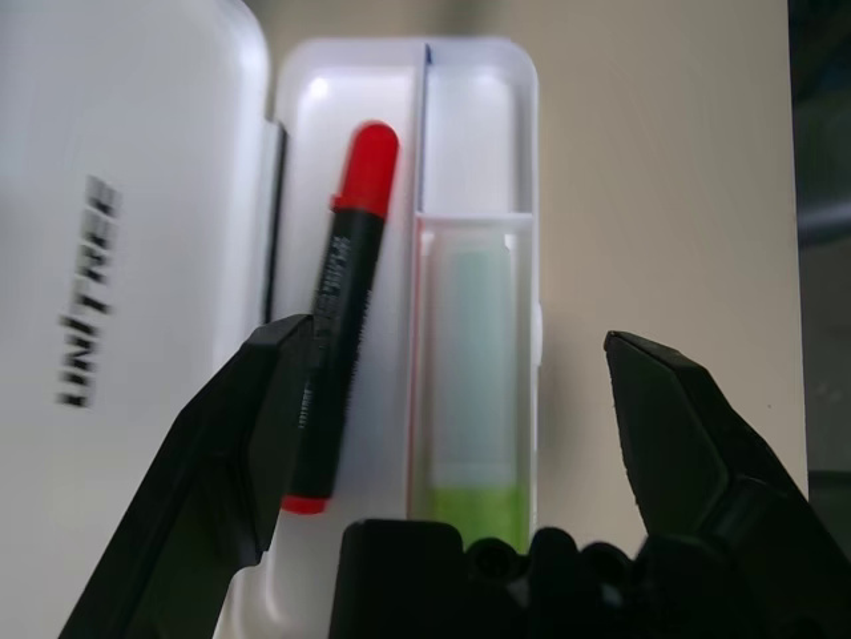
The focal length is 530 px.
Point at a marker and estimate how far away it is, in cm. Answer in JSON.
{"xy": [338, 360], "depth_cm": 15.7}
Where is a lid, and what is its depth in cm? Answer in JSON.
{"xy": [120, 268], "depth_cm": 12.9}
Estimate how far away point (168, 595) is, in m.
0.07
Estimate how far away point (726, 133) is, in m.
0.17
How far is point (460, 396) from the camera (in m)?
0.16
